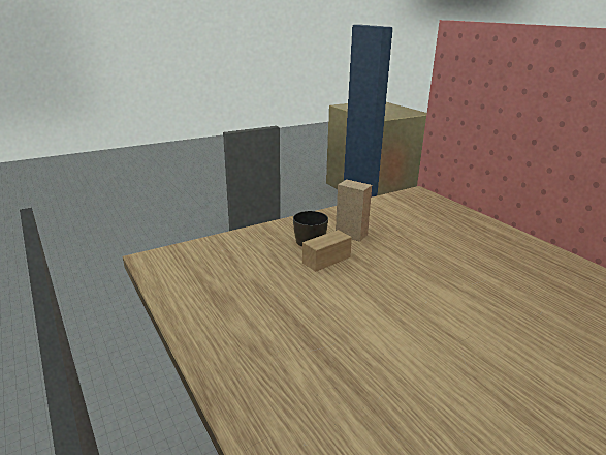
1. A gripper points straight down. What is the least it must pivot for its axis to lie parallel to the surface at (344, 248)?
~0 deg
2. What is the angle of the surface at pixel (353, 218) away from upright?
~0 deg
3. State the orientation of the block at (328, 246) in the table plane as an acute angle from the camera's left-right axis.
~38 deg
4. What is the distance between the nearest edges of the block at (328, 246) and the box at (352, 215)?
~6.5cm
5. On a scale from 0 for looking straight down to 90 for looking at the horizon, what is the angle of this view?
~64 deg
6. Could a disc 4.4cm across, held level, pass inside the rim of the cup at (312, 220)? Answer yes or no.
yes
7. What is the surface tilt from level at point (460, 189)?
~90 deg
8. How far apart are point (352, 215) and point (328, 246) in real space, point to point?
~14.3cm
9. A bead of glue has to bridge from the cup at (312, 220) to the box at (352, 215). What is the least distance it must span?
~3.1cm
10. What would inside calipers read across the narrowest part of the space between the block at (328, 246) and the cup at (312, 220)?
~2.9cm
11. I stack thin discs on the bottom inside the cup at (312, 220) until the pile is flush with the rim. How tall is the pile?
~5.5cm
